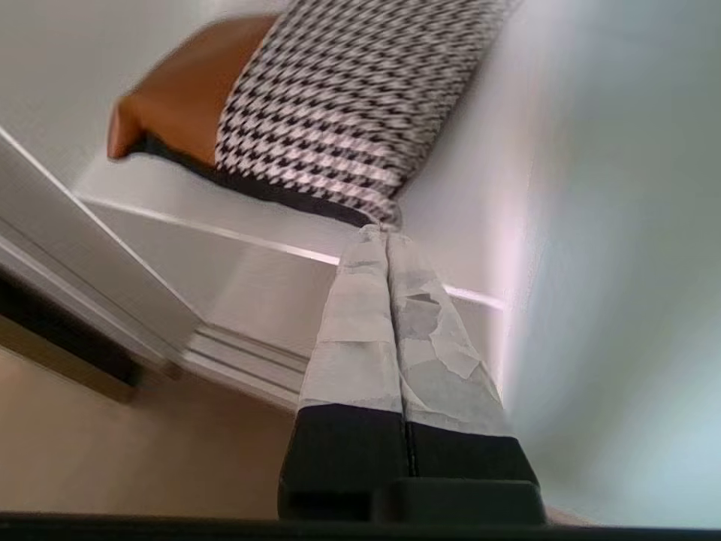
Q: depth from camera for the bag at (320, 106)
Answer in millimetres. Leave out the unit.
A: 495
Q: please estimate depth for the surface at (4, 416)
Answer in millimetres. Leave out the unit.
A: 1228
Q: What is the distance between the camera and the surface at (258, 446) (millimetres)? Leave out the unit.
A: 1032
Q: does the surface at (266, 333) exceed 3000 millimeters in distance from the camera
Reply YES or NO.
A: NO
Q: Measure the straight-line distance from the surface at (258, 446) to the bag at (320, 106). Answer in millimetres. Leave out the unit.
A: 787
